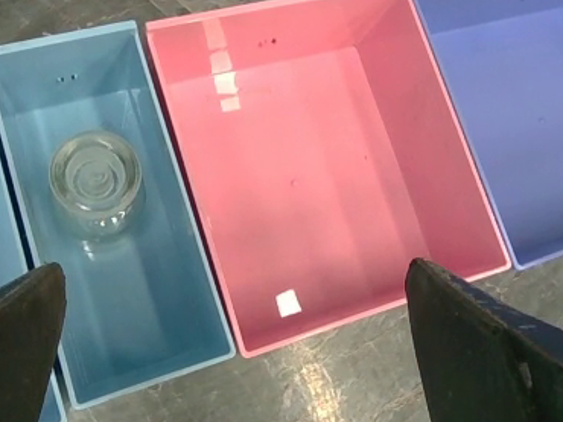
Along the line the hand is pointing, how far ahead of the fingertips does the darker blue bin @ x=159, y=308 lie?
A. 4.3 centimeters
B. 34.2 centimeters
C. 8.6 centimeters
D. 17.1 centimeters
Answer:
C
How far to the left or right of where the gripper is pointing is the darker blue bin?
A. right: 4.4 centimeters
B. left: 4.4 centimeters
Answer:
B
